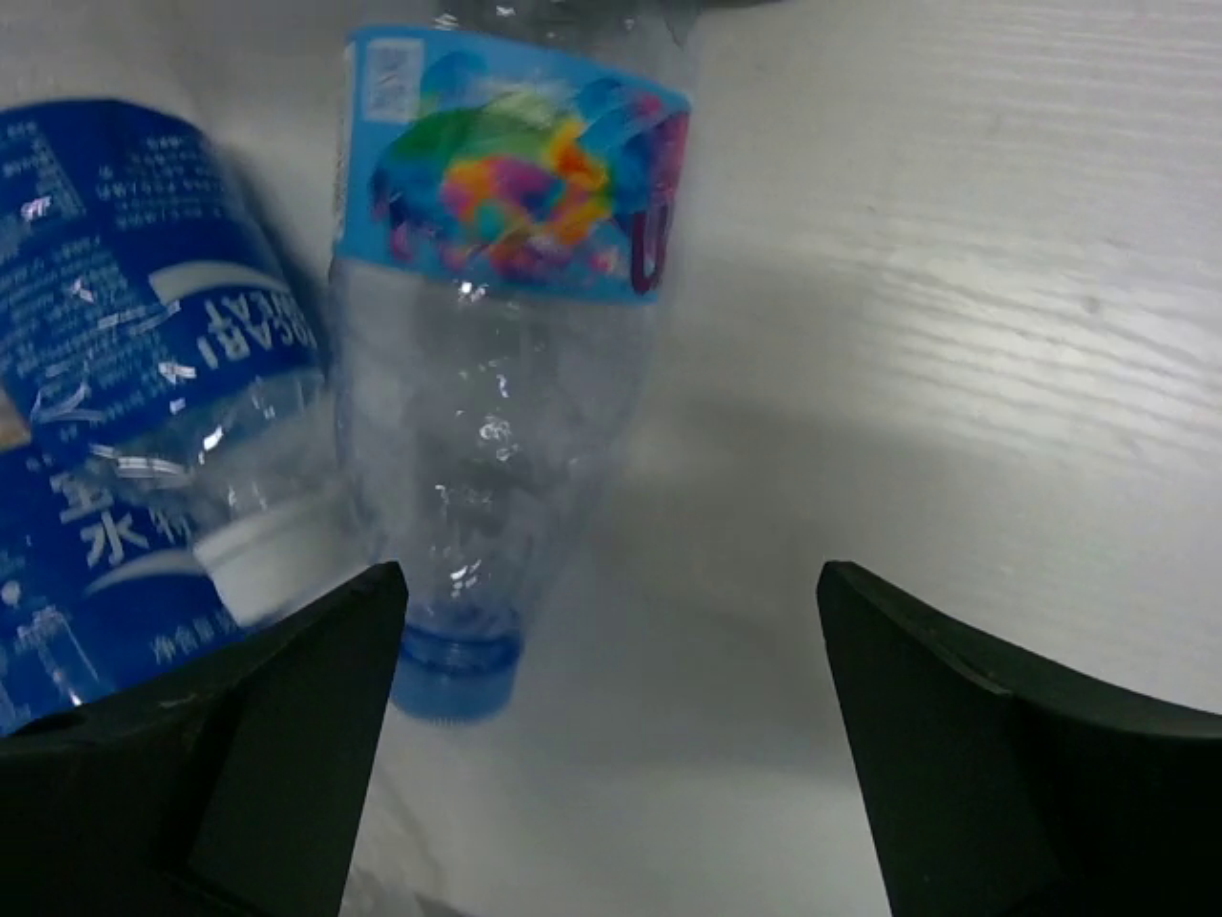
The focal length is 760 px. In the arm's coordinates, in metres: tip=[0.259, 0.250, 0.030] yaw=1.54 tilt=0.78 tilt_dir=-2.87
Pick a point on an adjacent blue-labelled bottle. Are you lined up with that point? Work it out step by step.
Adjacent blue-labelled bottle: at (115, 423)
Spot straight below the gripper: (647, 540)
Error right in the picture ≈ -0.102 m
Error up in the picture ≈ 0.031 m
Picture right, in the arm's axes = (cos(yaw), sin(yaw)) = (cos(1.54), sin(1.54)) = (0.031, 1.000)
Picture up, in the arm's axes = (-sin(yaw), cos(yaw)) = (-1.000, 0.031)
Move = error right × picture right + error up × picture up = -0.102 × (0.031, 1.000) + 0.031 × (-1.000, 0.031) = (-0.034, -0.101) m
New position = tip + move = (0.259, 0.250) + (-0.034, -0.101) = (0.225, 0.149) m
Distance to move = √((-0.034)² + (-0.101)²) = 0.107 m
Lined up (within 0.02 m)? 0.107 ≥ 0.02, so no
